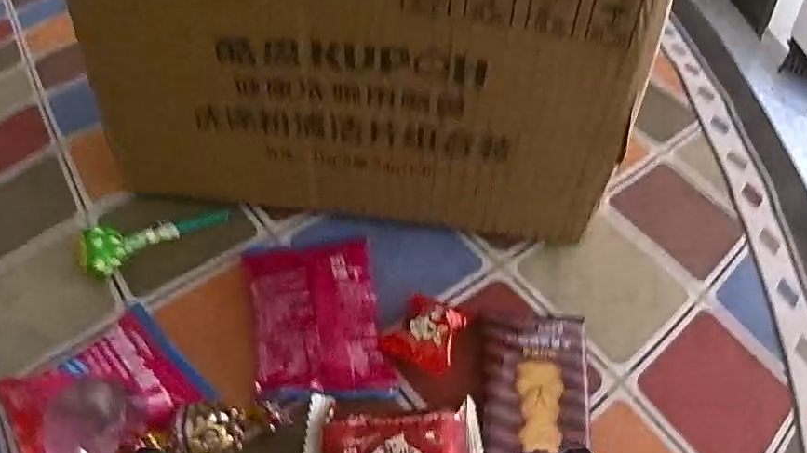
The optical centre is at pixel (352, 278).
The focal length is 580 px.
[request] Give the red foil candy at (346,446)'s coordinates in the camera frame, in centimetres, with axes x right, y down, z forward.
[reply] (-0.5, 5.1, 18.8)
